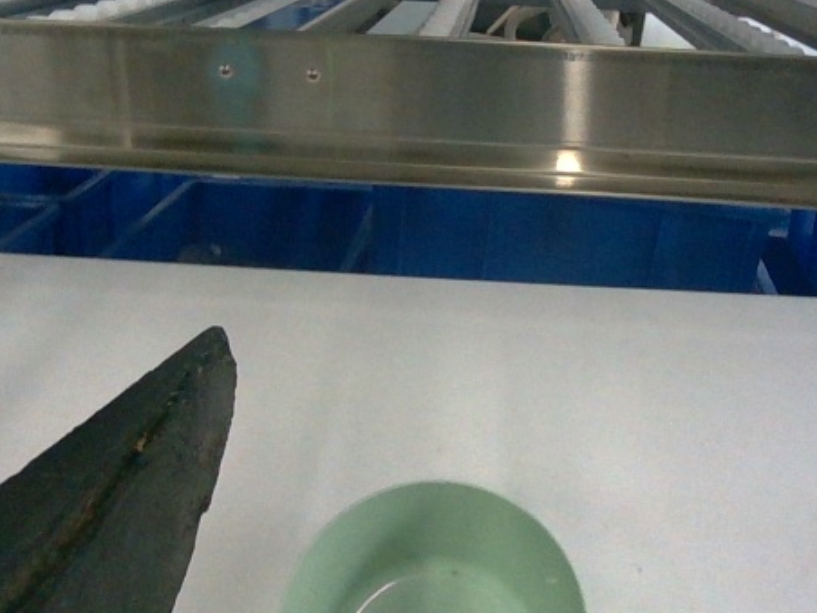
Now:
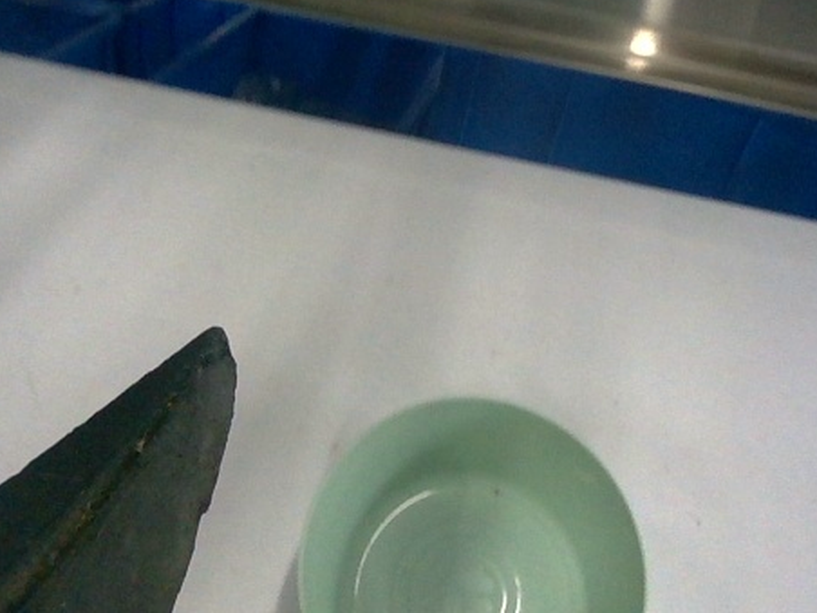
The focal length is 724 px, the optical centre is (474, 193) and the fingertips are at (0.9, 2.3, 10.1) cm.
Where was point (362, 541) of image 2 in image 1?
out of view
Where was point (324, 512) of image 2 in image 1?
[294, 607]
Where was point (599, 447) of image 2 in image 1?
[543, 518]
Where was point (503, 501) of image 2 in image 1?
[462, 581]
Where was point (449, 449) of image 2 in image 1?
[405, 538]
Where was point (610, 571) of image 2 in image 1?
out of view
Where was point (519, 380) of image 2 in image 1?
[462, 469]
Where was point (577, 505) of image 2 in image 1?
[527, 570]
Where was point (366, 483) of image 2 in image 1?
[331, 579]
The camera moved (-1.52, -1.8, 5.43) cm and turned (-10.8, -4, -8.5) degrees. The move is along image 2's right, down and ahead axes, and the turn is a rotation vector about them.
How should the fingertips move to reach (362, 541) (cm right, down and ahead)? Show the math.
Match in image 1: out of view, so can't triangulate
Depth ~ 28.2 cm
Right of the camera ~ -4.4 cm
Down from the camera ~ 13.7 cm
From the fingertips = (right, down, depth) - fingertips = (-4.4, 13.7, 28.2) - (0.9, 2.3, 10.1) = (-5.3, 11.4, 18.1) cm
Is that point where the fingertips would close? no
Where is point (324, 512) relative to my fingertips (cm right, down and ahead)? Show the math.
Match in image 1: (294, 607)
Lens distortion: small
Corrected for the turn = (294, 607) rotated by (10.8, 4, 8.5) degrees = (315, 413)
Disparity in y = 413 - 512 = -99 px
Pixels from centre = 413 - 193 = 220 px
Depth = (focal length * move down - pixels from centre * move ahead) / disparity = (724 * (-1.8) - 220 * 5.43) / (-99) = (-1303.2 - 1194.6) / (-99) = -2497.8 / (-99) = 25.2 cm
Right of the camera = (x - centre x) * depth / focal length = (324 - 474) * 25.2 / 724 = -5.2 cm
Down from the camera = (y - centre y) * depth / focal length = (512 - 193) * 25.2 / 724 = 11.1 cm
From the fingertips = (right, down, depth) - fingertips = (-5.2, 11.1, 25.2) - (0.9, 2.3, 10.1) = (-6.1, 8.8, 15.1) cm
Is that point where the fingertips would close? no
